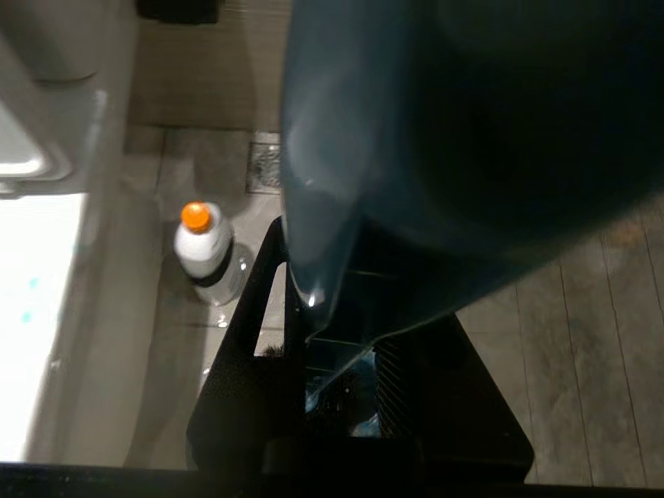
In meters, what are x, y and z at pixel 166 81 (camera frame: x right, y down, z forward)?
(-0.266, -0.268, 0.692)

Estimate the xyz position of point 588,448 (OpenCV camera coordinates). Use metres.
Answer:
(0.384, 0.301, 0.700)

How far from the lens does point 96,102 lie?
0.340 meters

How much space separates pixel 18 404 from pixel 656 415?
855 millimetres

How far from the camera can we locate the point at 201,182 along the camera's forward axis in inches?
29.97

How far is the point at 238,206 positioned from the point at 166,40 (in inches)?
10.93

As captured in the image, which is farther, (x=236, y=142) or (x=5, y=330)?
(x=236, y=142)

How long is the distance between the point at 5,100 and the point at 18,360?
174 millimetres

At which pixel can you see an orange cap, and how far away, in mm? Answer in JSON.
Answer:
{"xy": [196, 217], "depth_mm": 471}

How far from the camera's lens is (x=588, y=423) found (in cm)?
71.2

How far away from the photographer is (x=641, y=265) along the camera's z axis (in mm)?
811

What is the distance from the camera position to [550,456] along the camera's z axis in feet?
2.274

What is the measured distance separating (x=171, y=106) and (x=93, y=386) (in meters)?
0.487

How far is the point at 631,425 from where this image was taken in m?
0.718

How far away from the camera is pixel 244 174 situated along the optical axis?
781 millimetres

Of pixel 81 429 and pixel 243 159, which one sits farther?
pixel 243 159

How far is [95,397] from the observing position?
0.466 metres
